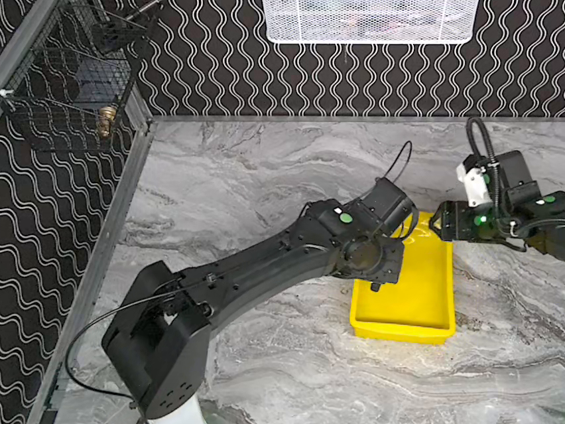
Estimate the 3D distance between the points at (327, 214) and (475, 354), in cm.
45.2
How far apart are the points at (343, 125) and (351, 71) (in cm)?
13.2
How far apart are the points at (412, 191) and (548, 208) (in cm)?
46.5
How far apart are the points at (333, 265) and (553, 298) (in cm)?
55.2
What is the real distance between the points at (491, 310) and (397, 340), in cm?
19.2
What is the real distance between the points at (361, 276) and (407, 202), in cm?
15.7
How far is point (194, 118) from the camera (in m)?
1.266
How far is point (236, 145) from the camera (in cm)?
118.4
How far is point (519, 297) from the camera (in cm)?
94.0
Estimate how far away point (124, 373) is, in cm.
46.0
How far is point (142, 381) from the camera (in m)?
0.449
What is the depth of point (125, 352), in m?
0.466
